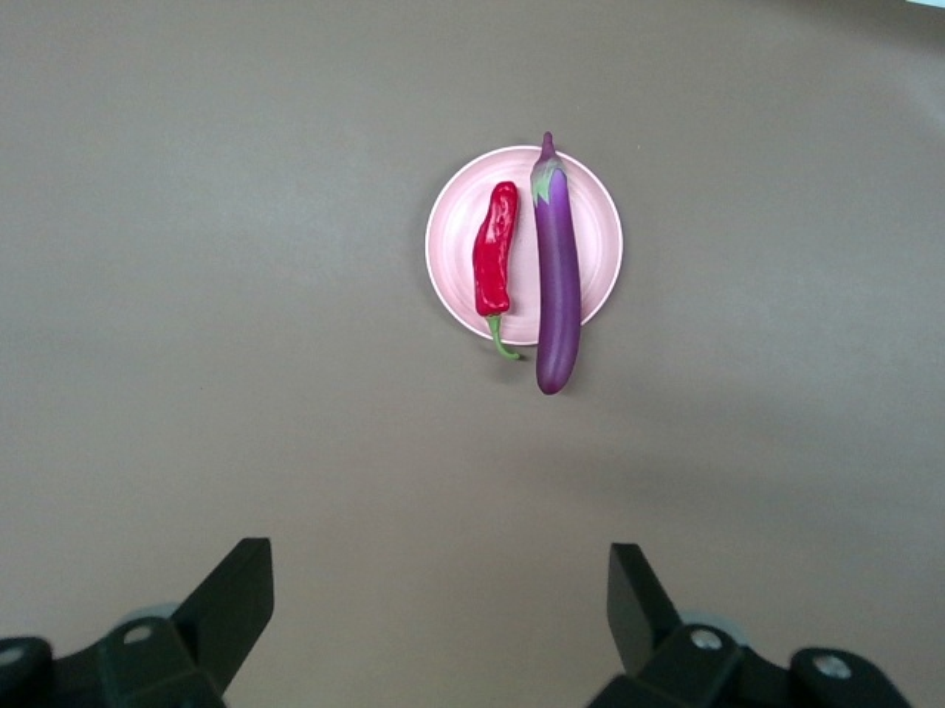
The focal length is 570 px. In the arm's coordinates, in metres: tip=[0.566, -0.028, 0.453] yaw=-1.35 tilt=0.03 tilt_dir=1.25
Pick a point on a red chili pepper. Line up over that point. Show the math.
Red chili pepper: pixel (493, 239)
Going straight down, the gripper lands at: (478, 386)
Gap right in the image ≈ 0.020 m
Gap up in the image ≈ 0.150 m
Image right, in the arm's axes = (cos(yaw), sin(yaw)) = (cos(-1.35), sin(-1.35)) = (0.219, -0.976)
Image up, in the arm's axes = (-sin(yaw), cos(yaw)) = (0.976, 0.219)
Move = gap right · image right + gap up · image up = 0.020 · (0.219, -0.976) + 0.150 · (0.976, 0.219) = (0.151, 0.013) m
Target = tip + move = (0.566, -0.028) + (0.151, 0.013) = (0.717, -0.015) m
Distance to move = √(0.151² + 0.013²) = 0.152 m
Lined up before the move (within 0.02 m)? 0.152 ≥ 0.02, so no
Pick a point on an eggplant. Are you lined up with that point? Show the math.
Eggplant: pixel (558, 276)
Going straight down, the gripper lands at: (478, 386)
Gap right in the image ≈ 0.081 m
Gap up in the image ≈ 0.111 m
Image right, in the arm's axes = (cos(yaw), sin(yaw)) = (cos(-1.35), sin(-1.35)) = (0.219, -0.976)
Image up, in the arm's axes = (-sin(yaw), cos(yaw)) = (0.976, 0.219)
Move = gap right · image right + gap up · image up = 0.081 · (0.219, -0.976) + 0.111 · (0.976, 0.219) = (0.126, -0.055) m
Target = tip + move = (0.566, -0.028) + (0.126, -0.055) = (0.692, -0.083) m
Distance to move = √(0.126² + (-0.055)²) = 0.137 m
Lined up (within 0.02 m)? 0.137 ≥ 0.02, so no
